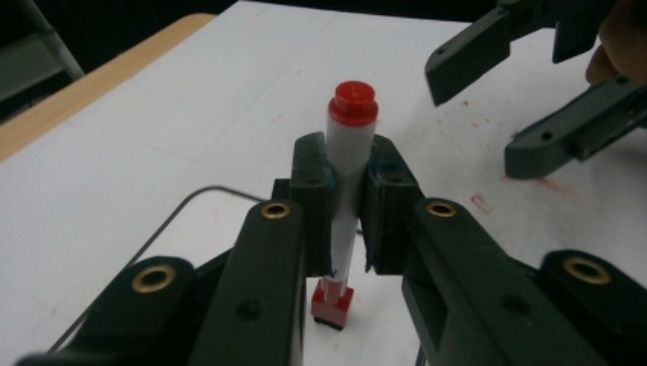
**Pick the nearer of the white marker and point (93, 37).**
the white marker

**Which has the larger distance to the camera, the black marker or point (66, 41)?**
I can't tell, because I don't see any black marker.

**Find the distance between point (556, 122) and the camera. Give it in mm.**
about 103 mm

